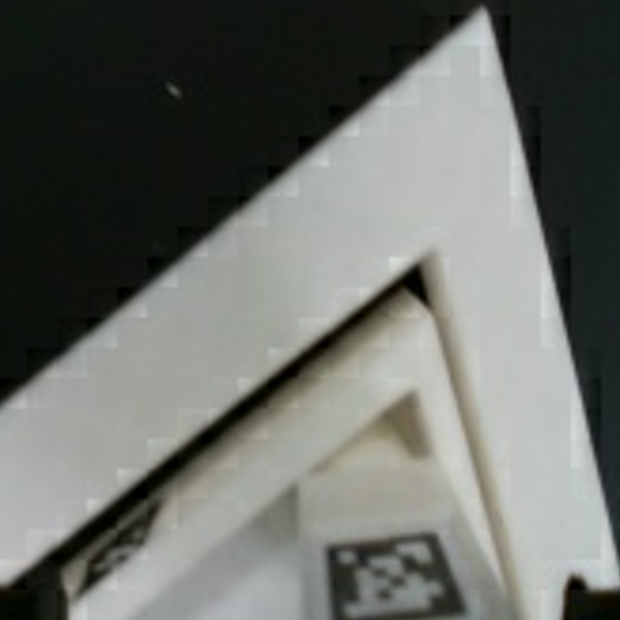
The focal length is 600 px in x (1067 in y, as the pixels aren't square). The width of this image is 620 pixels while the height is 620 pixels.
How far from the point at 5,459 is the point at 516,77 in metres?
0.129

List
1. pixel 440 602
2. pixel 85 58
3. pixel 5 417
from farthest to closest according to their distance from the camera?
pixel 85 58 > pixel 5 417 > pixel 440 602

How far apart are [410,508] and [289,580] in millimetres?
46

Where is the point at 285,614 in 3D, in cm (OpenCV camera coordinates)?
(-0.6, 4.4, 15.2)

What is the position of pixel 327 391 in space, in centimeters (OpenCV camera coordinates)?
(0.4, 1.0, 12.6)

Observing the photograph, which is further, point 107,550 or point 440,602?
point 107,550

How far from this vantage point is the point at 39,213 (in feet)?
0.493

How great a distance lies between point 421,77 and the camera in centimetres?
12.2

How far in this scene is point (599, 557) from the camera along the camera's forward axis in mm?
131

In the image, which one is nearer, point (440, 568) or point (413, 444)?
point (440, 568)

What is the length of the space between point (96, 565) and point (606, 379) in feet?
0.422

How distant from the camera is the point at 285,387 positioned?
133 mm

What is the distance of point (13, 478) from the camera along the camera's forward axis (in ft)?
0.414

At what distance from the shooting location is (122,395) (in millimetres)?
125

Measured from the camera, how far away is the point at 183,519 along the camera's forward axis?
4.94 inches

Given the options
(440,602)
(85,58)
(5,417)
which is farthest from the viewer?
(85,58)

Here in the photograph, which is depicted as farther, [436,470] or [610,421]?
[610,421]

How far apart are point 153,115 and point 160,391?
0.148 feet

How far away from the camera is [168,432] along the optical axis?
0.126m

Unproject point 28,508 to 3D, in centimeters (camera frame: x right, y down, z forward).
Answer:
(-6.1, 2.4, 12.7)

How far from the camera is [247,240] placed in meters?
0.123

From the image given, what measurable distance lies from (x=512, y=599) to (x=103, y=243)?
0.355 ft

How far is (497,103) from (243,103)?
0.061 meters
